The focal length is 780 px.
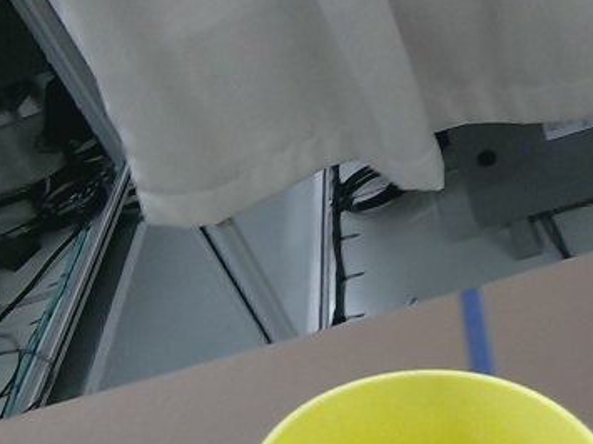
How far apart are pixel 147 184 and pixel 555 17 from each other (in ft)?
1.78

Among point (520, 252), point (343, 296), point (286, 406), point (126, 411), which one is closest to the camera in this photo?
point (286, 406)

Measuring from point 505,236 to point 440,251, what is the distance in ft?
0.44

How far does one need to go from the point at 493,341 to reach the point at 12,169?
2625 millimetres

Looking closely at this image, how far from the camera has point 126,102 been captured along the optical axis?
94.8cm

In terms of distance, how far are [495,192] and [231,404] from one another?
1032 mm

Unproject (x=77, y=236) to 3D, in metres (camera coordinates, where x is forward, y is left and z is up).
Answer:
(2.195, 0.594, -0.038)

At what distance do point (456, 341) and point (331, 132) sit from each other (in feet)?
2.23

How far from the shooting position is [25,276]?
2.13 metres

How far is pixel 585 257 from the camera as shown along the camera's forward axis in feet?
1.20

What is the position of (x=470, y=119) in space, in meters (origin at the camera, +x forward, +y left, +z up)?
(1.002, -0.228, 0.135)

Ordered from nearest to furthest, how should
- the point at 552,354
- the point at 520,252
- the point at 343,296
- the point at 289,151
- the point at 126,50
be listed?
the point at 552,354 → the point at 126,50 → the point at 289,151 → the point at 520,252 → the point at 343,296

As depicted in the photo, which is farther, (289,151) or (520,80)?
(289,151)

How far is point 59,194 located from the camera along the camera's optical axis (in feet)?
7.93

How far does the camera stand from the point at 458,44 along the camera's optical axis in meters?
0.94

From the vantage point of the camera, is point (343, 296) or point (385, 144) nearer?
point (385, 144)

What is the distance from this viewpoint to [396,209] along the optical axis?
5.630ft

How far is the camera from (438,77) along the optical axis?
976 millimetres

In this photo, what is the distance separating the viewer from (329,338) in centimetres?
39.5

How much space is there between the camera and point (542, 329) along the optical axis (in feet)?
1.13

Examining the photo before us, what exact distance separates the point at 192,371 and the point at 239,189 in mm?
627

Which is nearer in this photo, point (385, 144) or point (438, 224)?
point (385, 144)

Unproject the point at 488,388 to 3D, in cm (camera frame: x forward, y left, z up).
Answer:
(17.0, -4.3, -3.7)
